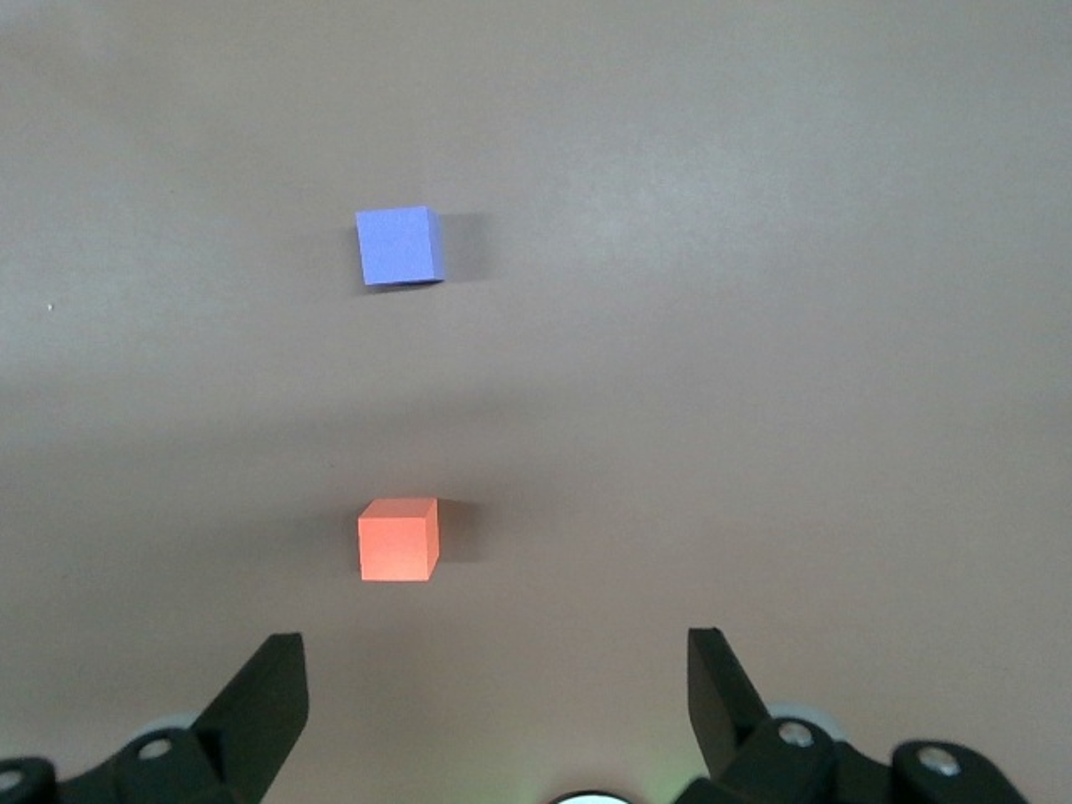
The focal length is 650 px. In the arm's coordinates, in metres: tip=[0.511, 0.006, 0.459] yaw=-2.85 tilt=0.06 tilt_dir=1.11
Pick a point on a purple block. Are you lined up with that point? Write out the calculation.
Purple block: pixel (399, 247)
Where the gripper would land: (544, 390)
Offset right in the picture ≈ -0.116 m
Offset up in the picture ≈ 0.130 m
Picture right, in the arm's axes = (cos(yaw), sin(yaw)) = (cos(-2.85), sin(-2.85)) = (-0.958, -0.287)
Picture up, in the arm's axes = (-sin(yaw), cos(yaw)) = (0.287, -0.958)
Move = offset right · picture right + offset up · picture up = -0.116 · (-0.958, -0.287) + 0.130 · (0.287, -0.958) = (0.148, -0.091) m
New position = tip + move = (0.511, 0.006) + (0.148, -0.091) = (0.659, -0.085) m
Distance to move = √(0.148² + (-0.091)²) = 0.174 m
Lined up (within 0.02 m)? 0.174 ≥ 0.02, so no
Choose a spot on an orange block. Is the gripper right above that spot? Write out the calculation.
Orange block: pixel (399, 540)
Where the gripper would land: (544, 390)
Offset right in the picture ≈ -0.130 m
Offset up in the picture ≈ -0.127 m
Picture right, in the arm's axes = (cos(yaw), sin(yaw)) = (cos(-2.85), sin(-2.85)) = (-0.958, -0.287)
Picture up, in the arm's axes = (-sin(yaw), cos(yaw)) = (0.287, -0.958)
Move = offset right · picture right + offset up · picture up = -0.130 · (-0.958, -0.287) + (-0.127) · (0.287, -0.958) = (0.088, 0.159) m
New position = tip + move = (0.511, 0.006) + (0.088, 0.159) = (0.599, 0.165) m
Distance to move = √(0.088² + 0.159²) = 0.182 m
Lined up (within 0.02 m)? 0.182 ≥ 0.02, so no
